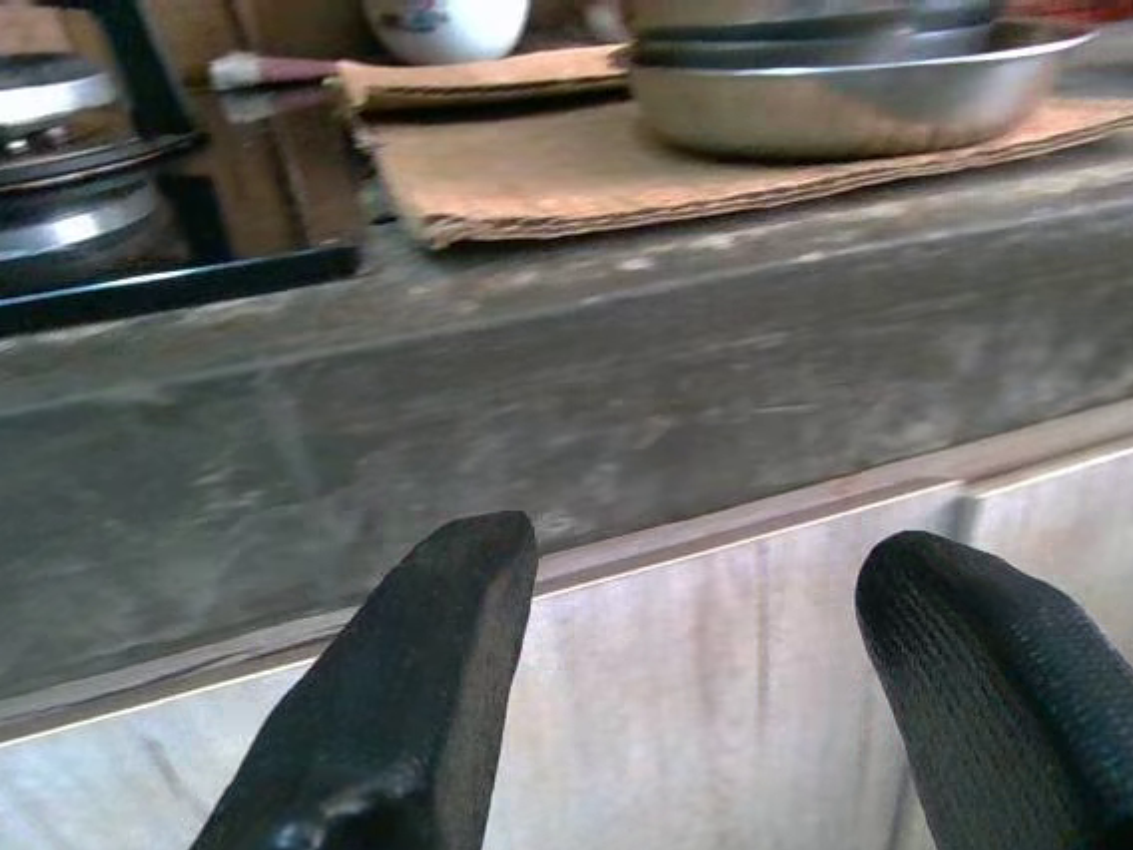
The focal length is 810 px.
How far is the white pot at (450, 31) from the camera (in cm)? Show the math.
Real size ≈ 10.4 cm
Edges: (376, 31), (521, 31)
Size in pixels = 521 - 376 = 145 px
Depth = focal length · real size / size in pixels = 810 · 10.4 / 145 = 58.1 cm
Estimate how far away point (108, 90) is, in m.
0.375
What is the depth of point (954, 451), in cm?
27.7
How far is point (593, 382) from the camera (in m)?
0.214
